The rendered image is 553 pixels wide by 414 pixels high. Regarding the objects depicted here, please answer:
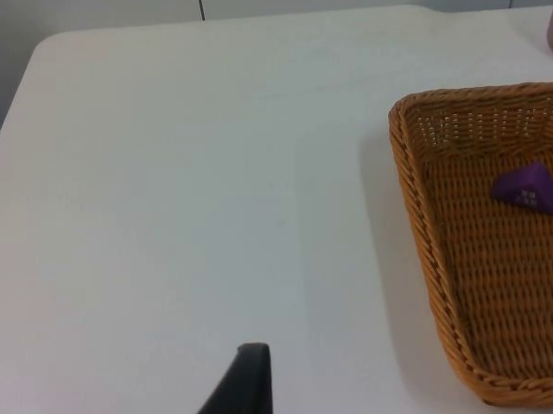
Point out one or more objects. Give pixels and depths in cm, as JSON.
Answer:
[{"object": "basket", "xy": [414, 202], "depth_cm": 45.8}]

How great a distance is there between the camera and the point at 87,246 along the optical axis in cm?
52.7

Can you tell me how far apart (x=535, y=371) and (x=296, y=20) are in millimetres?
545

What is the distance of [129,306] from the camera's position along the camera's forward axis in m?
0.48

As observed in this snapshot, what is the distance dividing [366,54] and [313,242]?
1.002 ft

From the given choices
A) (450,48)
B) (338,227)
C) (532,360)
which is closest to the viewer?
(532,360)

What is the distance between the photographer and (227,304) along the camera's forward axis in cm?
47.3

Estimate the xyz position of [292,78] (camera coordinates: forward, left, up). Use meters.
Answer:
(0.686, -0.019, 0.152)

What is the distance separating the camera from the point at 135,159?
60.6 cm

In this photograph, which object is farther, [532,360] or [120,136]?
[120,136]

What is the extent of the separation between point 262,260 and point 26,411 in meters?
0.21

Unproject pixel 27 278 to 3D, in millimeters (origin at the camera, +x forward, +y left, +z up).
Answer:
(506, 217, -63)

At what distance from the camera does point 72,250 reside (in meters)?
0.52

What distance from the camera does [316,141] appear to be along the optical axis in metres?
0.60

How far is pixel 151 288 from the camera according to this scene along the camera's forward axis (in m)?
0.49

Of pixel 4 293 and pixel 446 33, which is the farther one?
pixel 446 33

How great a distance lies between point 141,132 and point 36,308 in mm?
232

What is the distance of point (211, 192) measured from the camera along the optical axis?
563 mm
